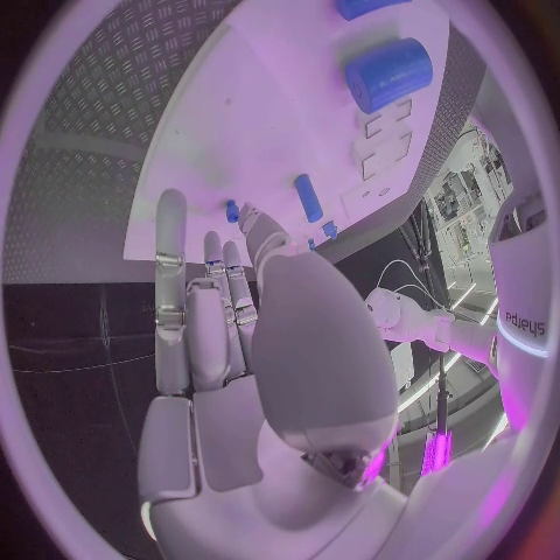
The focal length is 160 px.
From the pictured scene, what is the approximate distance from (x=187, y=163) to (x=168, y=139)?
2.4cm

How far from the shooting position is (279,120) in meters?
0.095

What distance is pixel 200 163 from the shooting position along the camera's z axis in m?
0.102

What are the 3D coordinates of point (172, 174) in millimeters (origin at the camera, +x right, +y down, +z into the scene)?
(-79, -65, 97)

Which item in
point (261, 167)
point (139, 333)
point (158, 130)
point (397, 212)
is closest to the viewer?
point (158, 130)

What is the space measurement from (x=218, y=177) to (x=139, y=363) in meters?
0.679

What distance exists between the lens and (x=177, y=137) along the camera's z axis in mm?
75

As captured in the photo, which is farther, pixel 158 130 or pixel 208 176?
pixel 208 176

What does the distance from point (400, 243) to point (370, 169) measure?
0.701m

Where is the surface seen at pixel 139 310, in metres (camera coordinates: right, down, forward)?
(-0.572, 0.109, 0.517)

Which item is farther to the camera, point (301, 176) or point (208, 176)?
point (301, 176)

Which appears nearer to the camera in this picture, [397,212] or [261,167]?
[261,167]

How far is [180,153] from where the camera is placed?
3.40 inches

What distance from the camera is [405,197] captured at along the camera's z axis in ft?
0.964

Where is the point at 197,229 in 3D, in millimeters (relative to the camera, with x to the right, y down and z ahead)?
(-89, -46, 166)

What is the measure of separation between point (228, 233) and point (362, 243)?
55.2 centimetres

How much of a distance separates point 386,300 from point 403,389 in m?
1.047

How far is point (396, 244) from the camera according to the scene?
0.636m

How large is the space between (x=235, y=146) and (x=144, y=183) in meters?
0.076

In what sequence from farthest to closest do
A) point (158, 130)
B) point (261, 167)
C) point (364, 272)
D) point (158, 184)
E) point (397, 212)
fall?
point (364, 272) → point (397, 212) → point (261, 167) → point (158, 184) → point (158, 130)

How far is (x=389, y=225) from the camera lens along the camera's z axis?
1.568 feet

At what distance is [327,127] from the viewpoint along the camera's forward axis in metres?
0.108

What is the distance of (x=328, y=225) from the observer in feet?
0.878
